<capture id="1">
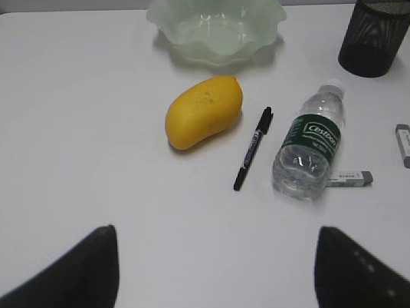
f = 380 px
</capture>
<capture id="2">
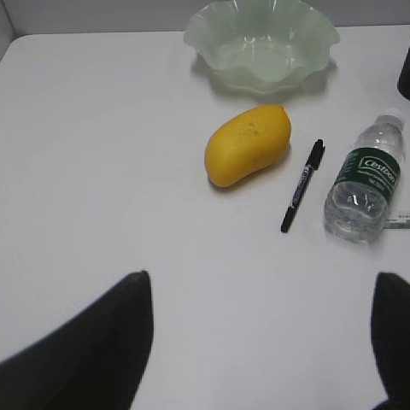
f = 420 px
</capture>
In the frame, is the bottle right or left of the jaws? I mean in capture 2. right
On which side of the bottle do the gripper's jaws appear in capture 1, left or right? left
